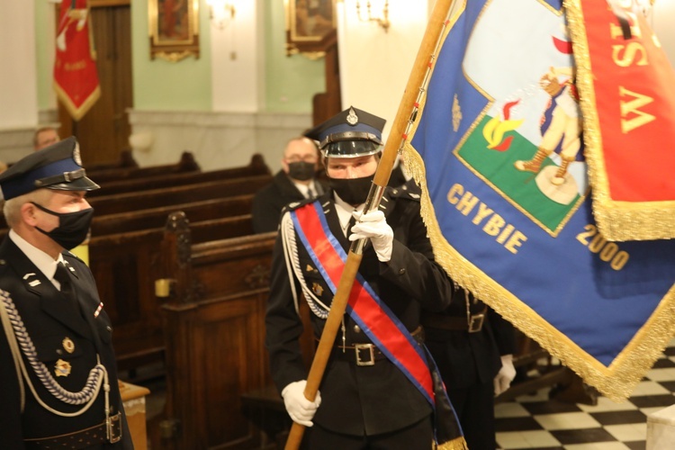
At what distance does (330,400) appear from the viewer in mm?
2830

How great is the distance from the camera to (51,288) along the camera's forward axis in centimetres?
244

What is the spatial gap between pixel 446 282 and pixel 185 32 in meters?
9.43

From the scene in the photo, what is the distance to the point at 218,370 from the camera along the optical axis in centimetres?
464

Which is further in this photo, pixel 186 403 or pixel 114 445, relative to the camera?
pixel 186 403

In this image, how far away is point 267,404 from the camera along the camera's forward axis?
4.56 meters

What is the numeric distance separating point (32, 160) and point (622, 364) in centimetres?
160

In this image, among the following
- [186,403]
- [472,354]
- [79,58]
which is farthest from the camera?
[79,58]

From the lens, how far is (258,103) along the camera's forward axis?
10820 mm

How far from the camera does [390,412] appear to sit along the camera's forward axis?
2809 millimetres

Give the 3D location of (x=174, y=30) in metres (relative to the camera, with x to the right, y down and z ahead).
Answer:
(-2.02, -2.41, 11.85)

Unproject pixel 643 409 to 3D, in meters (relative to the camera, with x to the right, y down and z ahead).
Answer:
(1.81, 1.09, 5.70)

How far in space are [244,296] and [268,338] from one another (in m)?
1.82

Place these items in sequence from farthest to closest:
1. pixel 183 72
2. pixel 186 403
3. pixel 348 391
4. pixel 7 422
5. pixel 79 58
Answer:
pixel 183 72 > pixel 79 58 > pixel 186 403 > pixel 348 391 > pixel 7 422

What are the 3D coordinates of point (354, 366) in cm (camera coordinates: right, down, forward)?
(5, 42, 286)

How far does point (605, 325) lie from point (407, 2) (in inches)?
165

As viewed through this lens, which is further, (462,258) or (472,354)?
(472,354)

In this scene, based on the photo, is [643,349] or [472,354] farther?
[472,354]

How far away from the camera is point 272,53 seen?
1079cm

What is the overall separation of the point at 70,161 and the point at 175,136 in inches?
381

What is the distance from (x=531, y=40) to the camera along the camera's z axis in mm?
2531

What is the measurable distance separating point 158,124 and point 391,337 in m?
9.87

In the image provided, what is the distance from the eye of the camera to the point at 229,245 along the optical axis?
4770 millimetres
